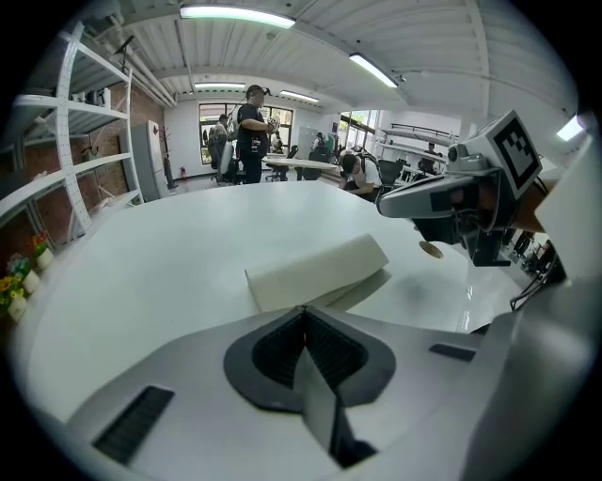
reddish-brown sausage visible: No
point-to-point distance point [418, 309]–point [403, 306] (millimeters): 20
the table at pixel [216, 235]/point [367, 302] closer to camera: point [367, 302]
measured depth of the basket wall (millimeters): Basket wall not visible
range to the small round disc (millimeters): 235
